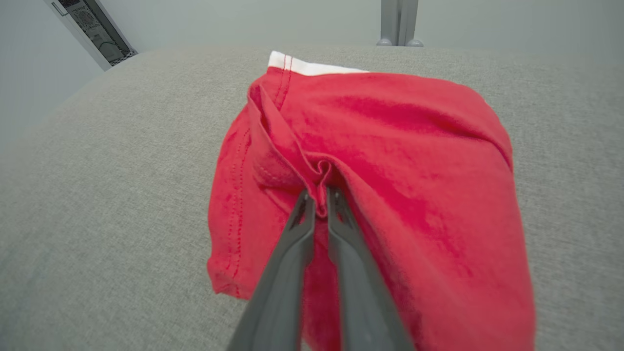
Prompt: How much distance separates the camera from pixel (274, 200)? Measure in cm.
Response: About 12 cm

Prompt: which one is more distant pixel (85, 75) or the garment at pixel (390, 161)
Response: Pixel (85, 75)

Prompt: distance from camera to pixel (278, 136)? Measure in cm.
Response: About 12 cm

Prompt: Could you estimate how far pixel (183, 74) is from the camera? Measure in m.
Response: About 0.33 m

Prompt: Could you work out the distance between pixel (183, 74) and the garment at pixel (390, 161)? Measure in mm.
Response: About 336 mm

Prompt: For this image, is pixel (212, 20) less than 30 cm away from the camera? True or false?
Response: False

